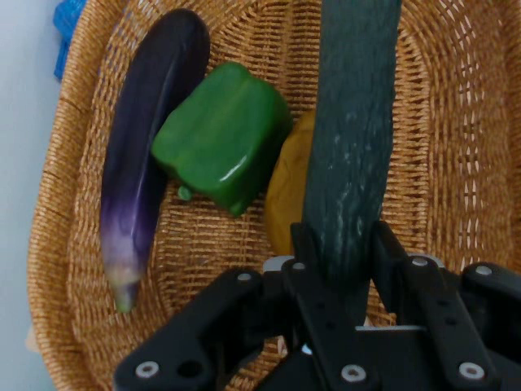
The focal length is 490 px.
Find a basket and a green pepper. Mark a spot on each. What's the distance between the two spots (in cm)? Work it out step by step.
Basket: at (453, 205), depth: about 29.1 cm
Green pepper: at (220, 142), depth: about 26.8 cm
Difference in the image plane: about 14.0 cm
Depth difference = 29.1 - 26.8 = 2.3 cm
Distance = sqrt(difference in the image plane^2 + depth difference^2) = sqrt(14.0^2 + 2.3^2) = 14.2 cm
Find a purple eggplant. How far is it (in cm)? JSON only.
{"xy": [168, 64], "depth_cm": 30.8}
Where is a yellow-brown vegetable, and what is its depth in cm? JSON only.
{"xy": [285, 197], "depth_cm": 26.1}
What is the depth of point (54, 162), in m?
0.28
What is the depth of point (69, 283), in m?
0.28
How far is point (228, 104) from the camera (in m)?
0.27
